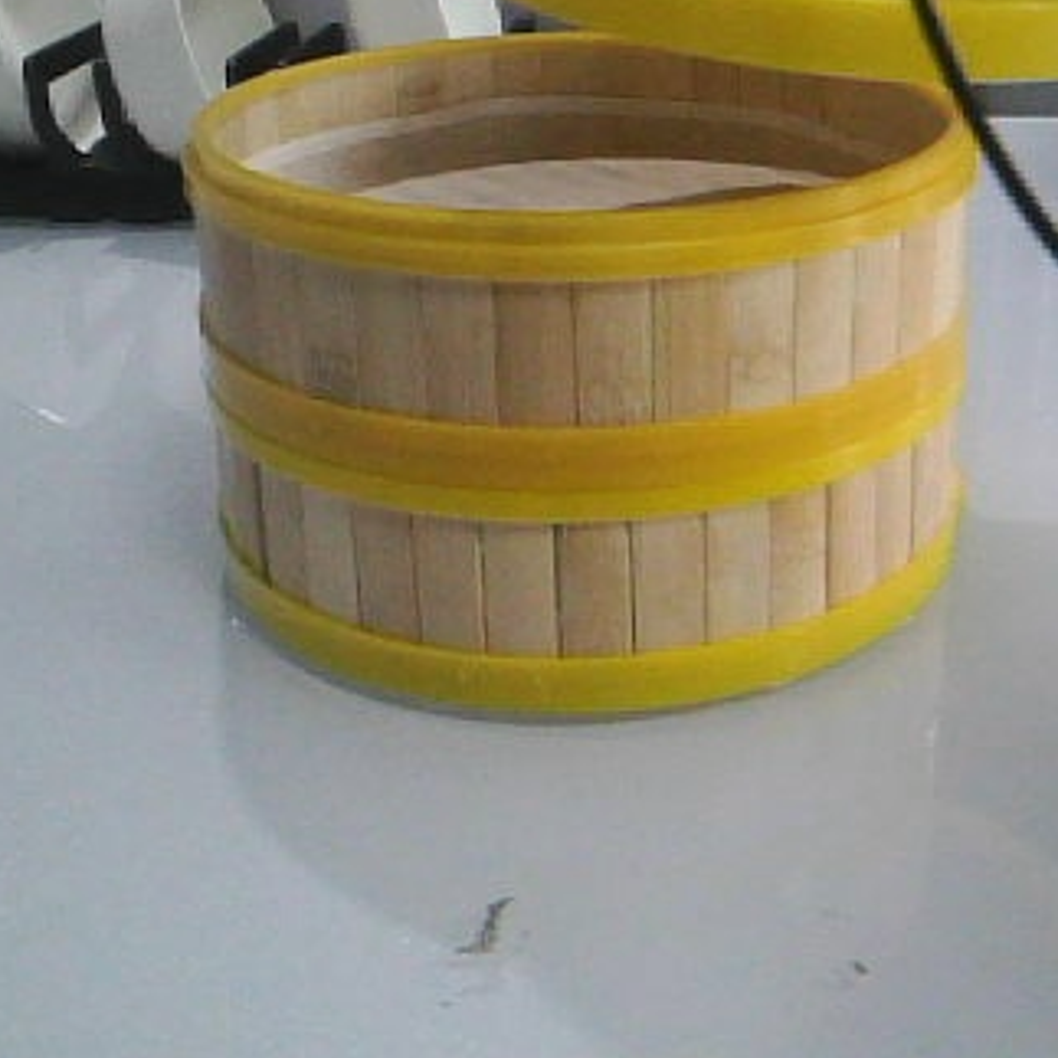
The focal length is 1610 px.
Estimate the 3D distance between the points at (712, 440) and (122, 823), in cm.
16.2
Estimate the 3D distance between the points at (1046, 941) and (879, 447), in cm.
12.9
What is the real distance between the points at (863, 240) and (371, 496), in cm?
13.3
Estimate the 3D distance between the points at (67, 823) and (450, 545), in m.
0.107
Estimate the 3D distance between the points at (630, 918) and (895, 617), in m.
0.133
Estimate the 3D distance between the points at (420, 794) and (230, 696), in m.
0.070
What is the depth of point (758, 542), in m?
0.394
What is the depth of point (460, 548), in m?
0.387
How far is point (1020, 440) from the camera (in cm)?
55.2
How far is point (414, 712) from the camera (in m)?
0.407
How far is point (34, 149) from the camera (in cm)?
77.9
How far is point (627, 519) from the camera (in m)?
0.383
